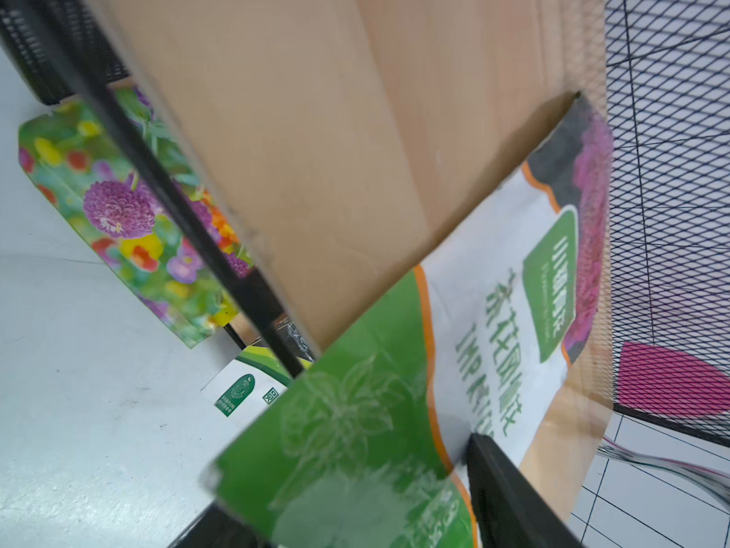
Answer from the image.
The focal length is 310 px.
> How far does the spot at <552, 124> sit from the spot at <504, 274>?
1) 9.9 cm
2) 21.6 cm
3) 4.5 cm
3
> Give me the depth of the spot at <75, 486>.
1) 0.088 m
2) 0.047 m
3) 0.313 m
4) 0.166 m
4
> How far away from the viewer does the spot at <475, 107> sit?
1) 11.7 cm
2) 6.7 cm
2
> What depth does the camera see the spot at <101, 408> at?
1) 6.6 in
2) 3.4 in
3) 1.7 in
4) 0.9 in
1
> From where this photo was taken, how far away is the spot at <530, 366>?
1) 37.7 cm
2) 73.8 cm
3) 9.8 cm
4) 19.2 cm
3
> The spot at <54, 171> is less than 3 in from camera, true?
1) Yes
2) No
2
